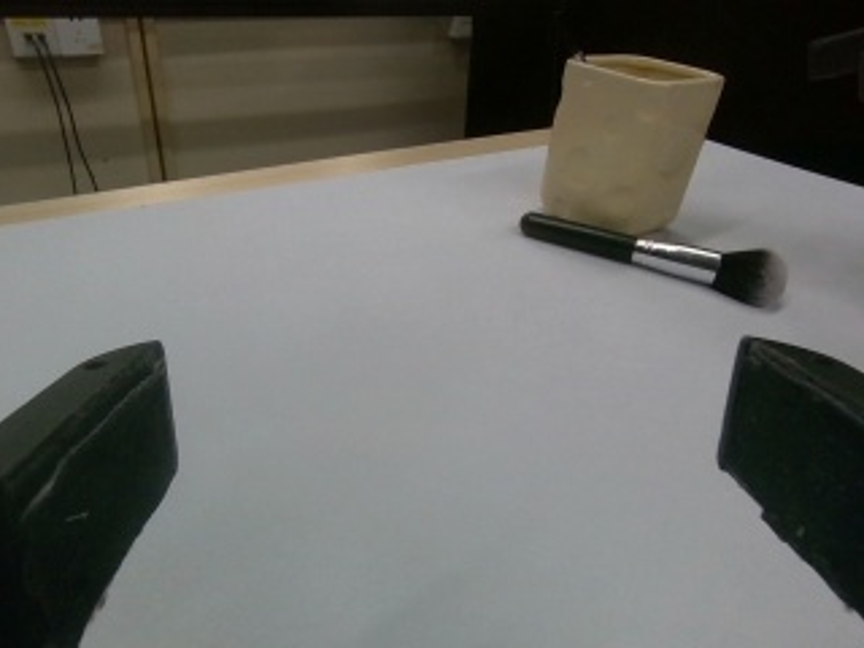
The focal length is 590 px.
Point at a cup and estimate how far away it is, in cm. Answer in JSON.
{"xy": [638, 101], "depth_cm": 35.6}
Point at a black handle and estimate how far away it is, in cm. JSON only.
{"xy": [589, 238], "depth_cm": 38.9}
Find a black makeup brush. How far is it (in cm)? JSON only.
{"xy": [743, 274], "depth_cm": 34.7}
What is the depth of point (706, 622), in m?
0.18
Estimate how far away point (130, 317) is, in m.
0.30
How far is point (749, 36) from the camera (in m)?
0.87
